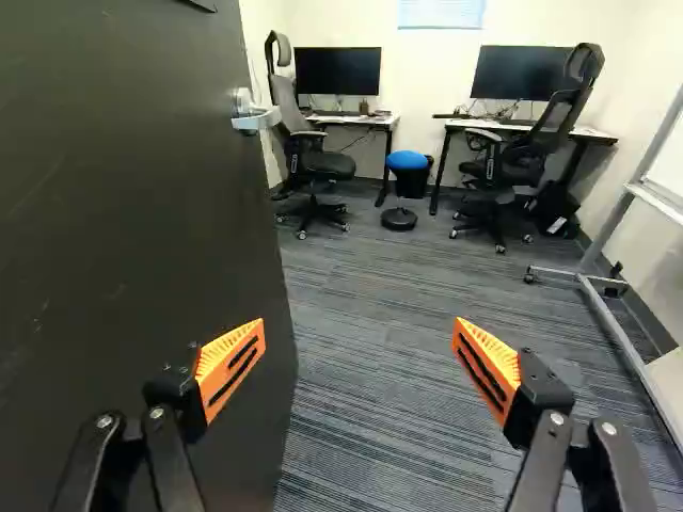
The z-distance from the camera to the blue-topped stool @ 409,161 is 1.85 meters.
The distance from the camera to the silver lever handle @ 255,114 comes out to 0.50 meters.
Looking through the camera, the point at 386,109 is about 2.62 meters away.
Of the point at 423,246 and the point at 473,437, the one in front from the camera's view is the point at 473,437.
The silver lever handle @ 255,114 and the blue-topped stool @ 409,161 are 1.56 meters apart.
